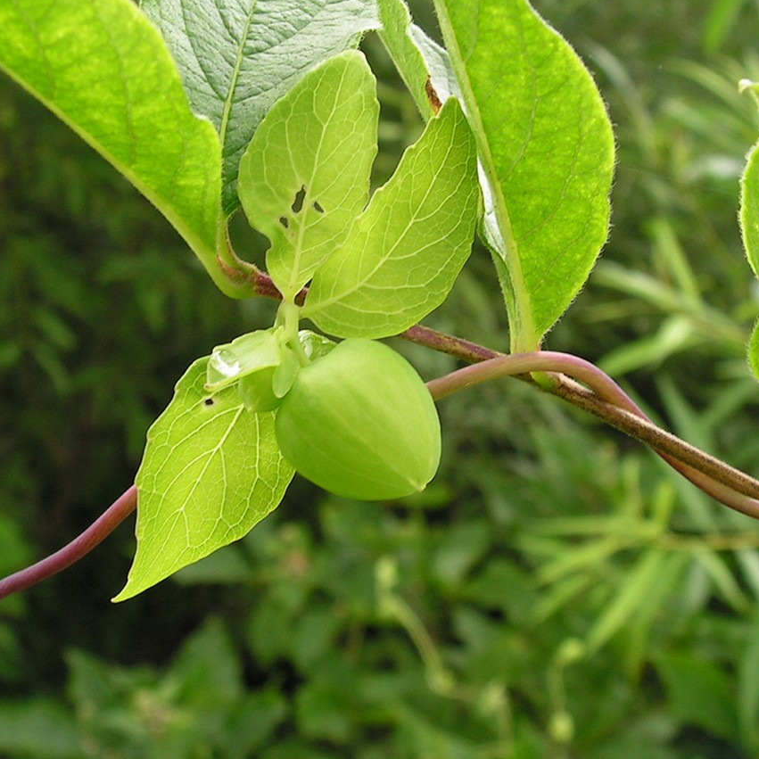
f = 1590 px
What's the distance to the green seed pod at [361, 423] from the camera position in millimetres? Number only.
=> 204
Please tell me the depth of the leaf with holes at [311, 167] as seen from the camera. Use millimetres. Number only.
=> 209
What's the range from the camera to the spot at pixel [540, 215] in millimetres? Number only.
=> 217
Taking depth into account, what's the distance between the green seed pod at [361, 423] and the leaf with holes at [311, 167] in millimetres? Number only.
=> 34
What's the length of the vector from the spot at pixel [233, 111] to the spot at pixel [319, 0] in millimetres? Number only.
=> 21
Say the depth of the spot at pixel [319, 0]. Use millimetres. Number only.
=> 224
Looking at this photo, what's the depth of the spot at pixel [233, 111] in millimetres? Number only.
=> 219
